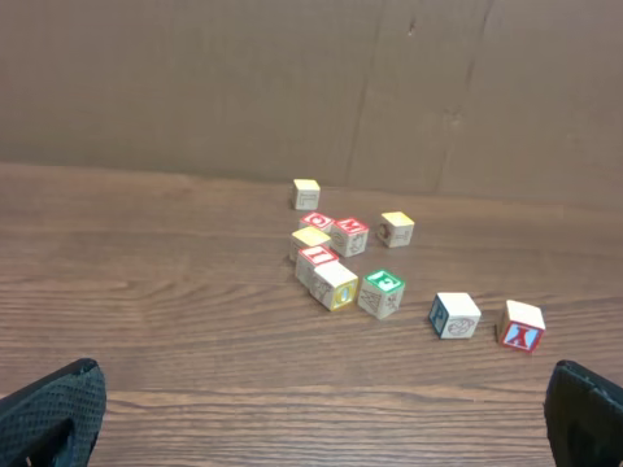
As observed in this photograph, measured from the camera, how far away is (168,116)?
0.57 meters

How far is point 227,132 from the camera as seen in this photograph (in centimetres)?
59.1

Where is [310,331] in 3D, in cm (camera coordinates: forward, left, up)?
(35.5, 0.0, -8.3)

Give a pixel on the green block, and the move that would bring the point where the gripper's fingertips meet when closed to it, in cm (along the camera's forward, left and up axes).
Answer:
[382, 292], offset (27.6, -6.2, -1.8)

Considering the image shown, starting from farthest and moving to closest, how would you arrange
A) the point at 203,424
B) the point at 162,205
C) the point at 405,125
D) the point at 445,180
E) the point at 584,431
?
the point at 445,180 → the point at 405,125 → the point at 162,205 → the point at 203,424 → the point at 584,431

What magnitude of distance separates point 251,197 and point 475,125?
347 mm

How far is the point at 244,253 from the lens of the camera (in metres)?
0.45

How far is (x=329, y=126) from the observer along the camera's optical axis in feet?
1.96

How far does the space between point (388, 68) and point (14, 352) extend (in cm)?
51.3

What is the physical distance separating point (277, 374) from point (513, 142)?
1.732ft

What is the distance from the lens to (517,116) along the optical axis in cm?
61.7

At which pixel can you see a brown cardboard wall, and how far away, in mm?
(291, 78), 560 mm

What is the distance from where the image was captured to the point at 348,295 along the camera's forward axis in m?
0.39

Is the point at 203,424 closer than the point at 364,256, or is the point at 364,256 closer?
the point at 203,424

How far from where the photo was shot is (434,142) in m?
0.62

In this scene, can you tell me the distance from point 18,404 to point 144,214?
449 millimetres

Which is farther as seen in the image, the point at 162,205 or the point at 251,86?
the point at 251,86

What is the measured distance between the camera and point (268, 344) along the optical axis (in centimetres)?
33.6

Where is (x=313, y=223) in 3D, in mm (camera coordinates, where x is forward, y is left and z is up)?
(460, -2, 11)
